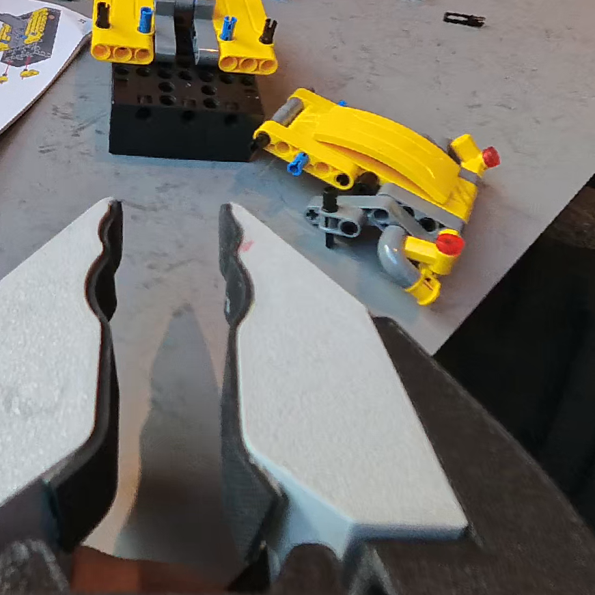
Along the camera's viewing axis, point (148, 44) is 193 mm out.
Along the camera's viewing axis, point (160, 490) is 139 mm out.
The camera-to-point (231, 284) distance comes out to 109 mm.
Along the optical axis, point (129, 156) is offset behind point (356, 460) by 126 mm.
